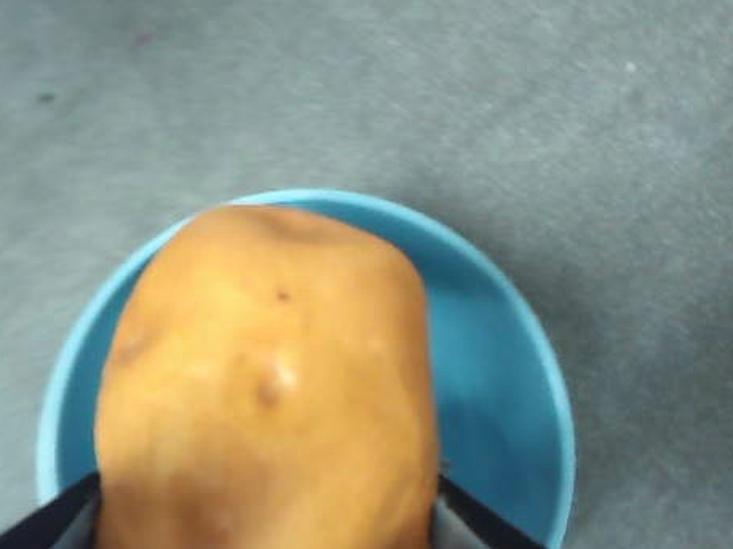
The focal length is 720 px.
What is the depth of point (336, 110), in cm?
22.6
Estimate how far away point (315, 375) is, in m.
0.100
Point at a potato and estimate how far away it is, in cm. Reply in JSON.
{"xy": [267, 458], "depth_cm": 9.7}
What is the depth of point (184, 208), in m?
0.228
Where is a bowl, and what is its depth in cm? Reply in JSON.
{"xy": [516, 401], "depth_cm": 17.5}
